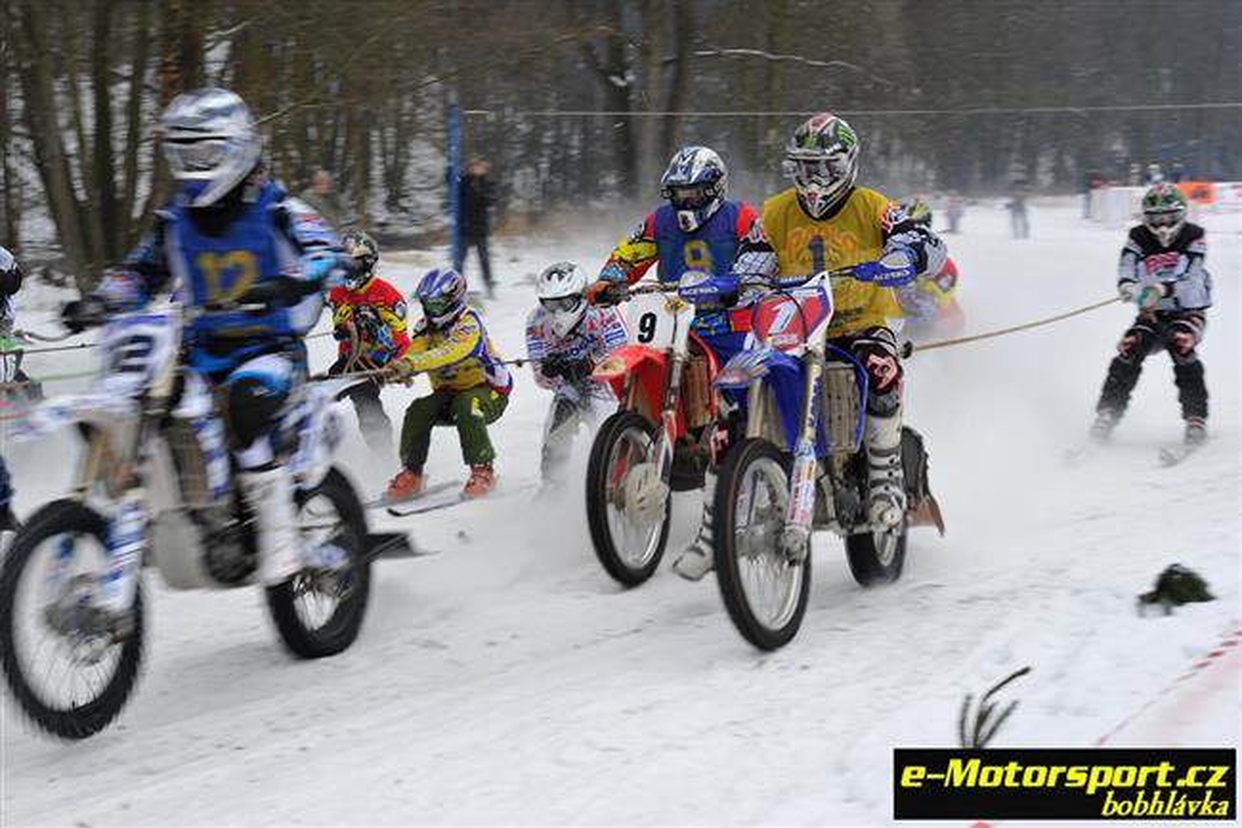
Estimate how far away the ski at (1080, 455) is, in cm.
2245.3
